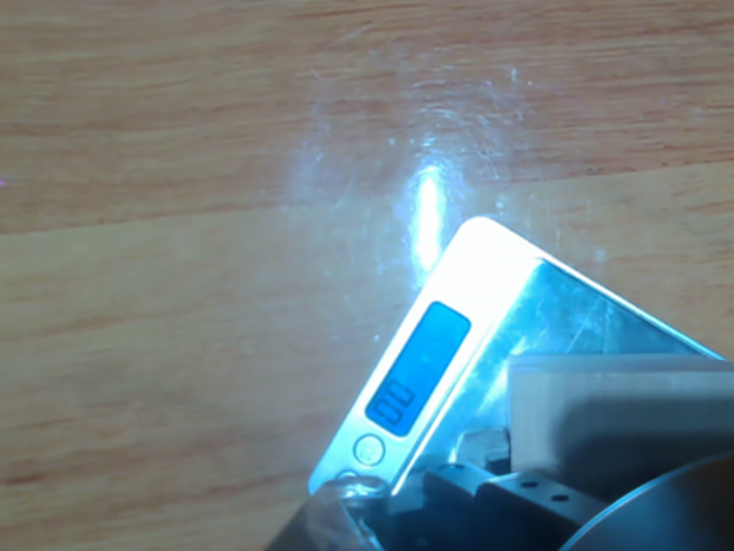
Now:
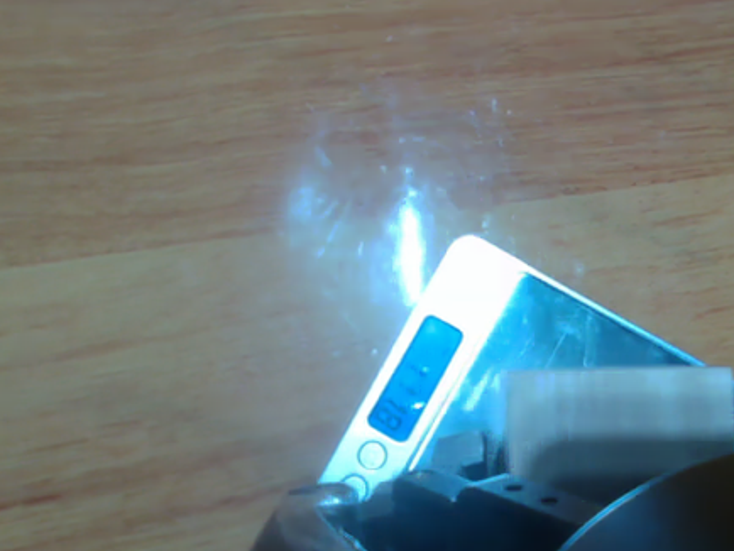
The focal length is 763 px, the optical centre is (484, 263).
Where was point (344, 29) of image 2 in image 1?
out of view
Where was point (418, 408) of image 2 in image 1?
[420, 401]
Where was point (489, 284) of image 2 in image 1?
[502, 270]
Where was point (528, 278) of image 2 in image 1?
[545, 264]
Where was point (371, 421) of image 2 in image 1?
[369, 413]
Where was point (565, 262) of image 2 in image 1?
[586, 248]
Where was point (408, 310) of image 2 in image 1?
[414, 294]
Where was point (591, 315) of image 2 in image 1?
[612, 307]
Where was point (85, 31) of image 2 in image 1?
out of view
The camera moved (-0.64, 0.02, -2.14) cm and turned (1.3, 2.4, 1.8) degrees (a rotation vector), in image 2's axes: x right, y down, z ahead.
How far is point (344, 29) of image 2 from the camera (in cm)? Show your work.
Match in image 1: out of view, so can't triangulate
Estimated depth ≈ 28.8 cm
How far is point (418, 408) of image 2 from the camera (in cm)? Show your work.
Match in image 1: (420, 401)
Lens distortion: small
Without the rotation = (420, 401) rotated by (-1.3, -2.4, -1.8) degrees = (392, 422)
Shift in x = 392 − 418 = -26 px
Pixels from centre = 392 − 484 = -92 px
Depth = (focal length × move right − pixels from centre × move ahead) / shift = (763 × (-0.64) − (-92) × (-2.14)) / (-26) = (-488.32 − 196.88) / (-26) = -685.2 / (-26) = 26.4 cm
